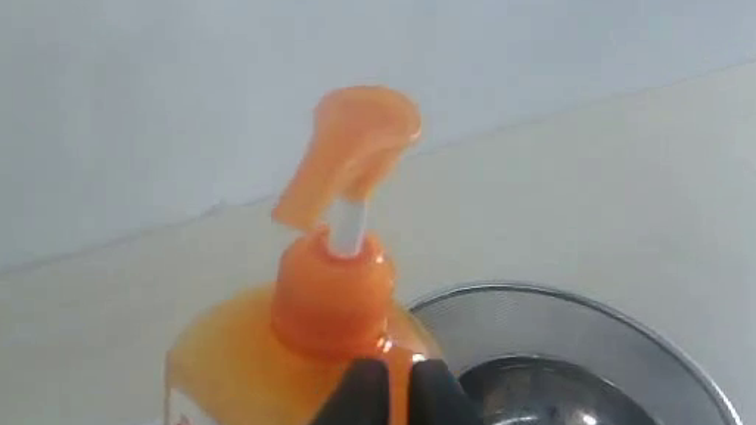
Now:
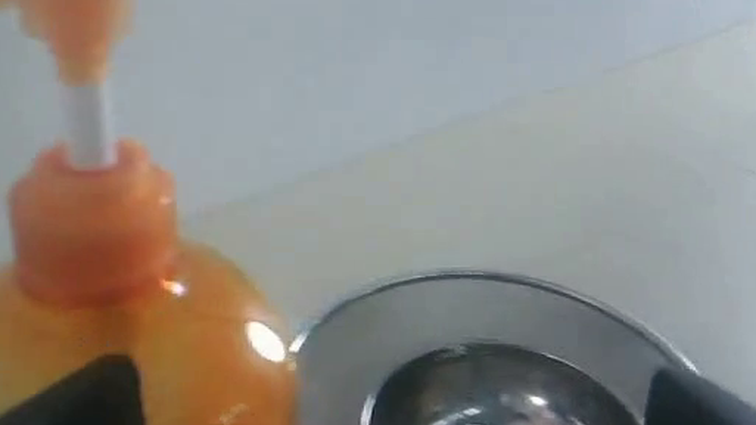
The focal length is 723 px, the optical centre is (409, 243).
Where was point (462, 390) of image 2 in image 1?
[522, 398]
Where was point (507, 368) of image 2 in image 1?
[563, 384]
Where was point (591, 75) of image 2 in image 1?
[672, 85]
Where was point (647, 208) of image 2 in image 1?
[710, 234]
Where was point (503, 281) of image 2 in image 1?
[567, 299]
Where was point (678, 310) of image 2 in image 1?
[727, 341]
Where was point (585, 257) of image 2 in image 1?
[645, 278]
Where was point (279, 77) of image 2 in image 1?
[378, 78]
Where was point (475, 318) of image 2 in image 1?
[538, 331]
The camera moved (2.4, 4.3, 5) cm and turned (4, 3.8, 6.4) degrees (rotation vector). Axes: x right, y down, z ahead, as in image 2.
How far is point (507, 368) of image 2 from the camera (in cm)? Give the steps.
Same point in image 1: (563, 384)
Lens distortion: small
Without the rotation = (563, 384) rotated by (-4, -3.8, -6.4) degrees = (533, 419)
Disparity in y = 419 - 368 = 51 px
Pixels from centre = 419 - 243 = 176 px
Depth = (focal length * move down - pixels from centre * move ahead) / disparity = (723 * 4.3 - 176 * 5) / 51 = (3108.9 - 880) / 51 = 2228.9 / 51 = 43.7 cm
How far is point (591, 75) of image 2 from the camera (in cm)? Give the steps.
Same point in image 1: (672, 85)
Lens distortion: small
Without the rotation = (672, 85) rotated by (-4, -3.8, -6.4) degrees = (600, 115)
Disparity in y = 115 - 75 = 40 px
Pixels from centre = 115 - 243 = -128 px
Depth = (focal length * move down - pixels from centre * move ahead) / disparity = (723 * 4.3 - (-128) * 5) / 40 = (3108.9 - (-640)) / 40 = 3748.9 / 40 = 93.7 cm
